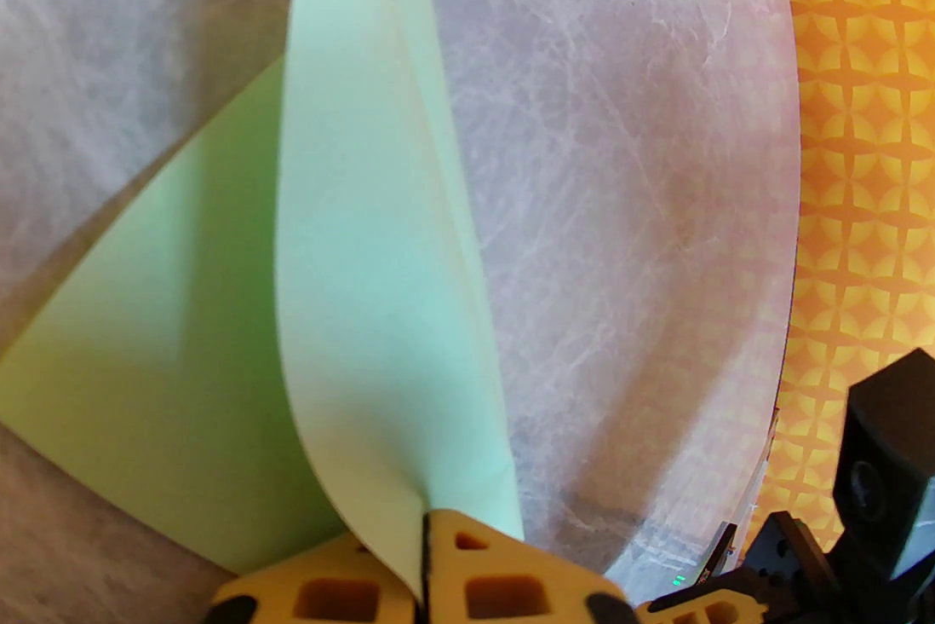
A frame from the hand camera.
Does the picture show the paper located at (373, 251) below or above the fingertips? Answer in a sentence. The paper located at (373, 251) appears above the fingertips in the picture.
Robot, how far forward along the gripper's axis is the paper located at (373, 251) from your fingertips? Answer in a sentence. In the pointing direction, the distance still to close between the jaws and the paper located at (373, 251) is 2.4 centimeters.
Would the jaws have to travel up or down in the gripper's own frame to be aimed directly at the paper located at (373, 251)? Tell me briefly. Move up.
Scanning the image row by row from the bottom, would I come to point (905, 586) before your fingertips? Yes.
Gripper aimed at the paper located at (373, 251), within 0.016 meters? No
